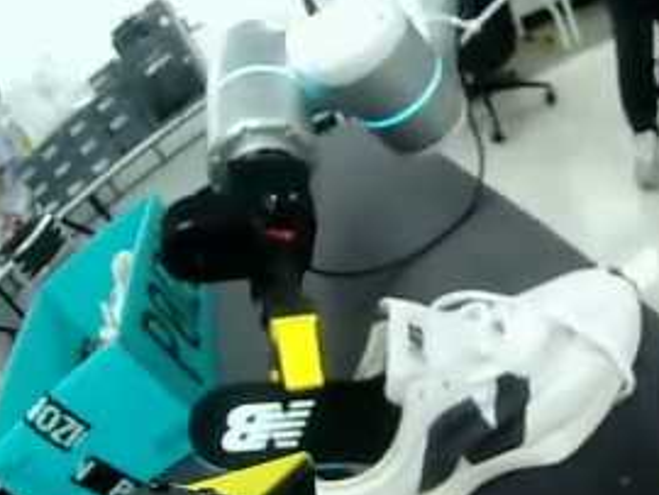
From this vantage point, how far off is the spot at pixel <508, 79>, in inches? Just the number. 92.9
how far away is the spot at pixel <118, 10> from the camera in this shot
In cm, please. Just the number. 274.7
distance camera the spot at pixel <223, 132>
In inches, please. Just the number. 15.7
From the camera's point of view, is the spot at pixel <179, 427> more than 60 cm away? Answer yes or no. No.
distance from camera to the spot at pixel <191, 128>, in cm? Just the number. 325.3
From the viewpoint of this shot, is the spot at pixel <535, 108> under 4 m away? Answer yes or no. Yes.
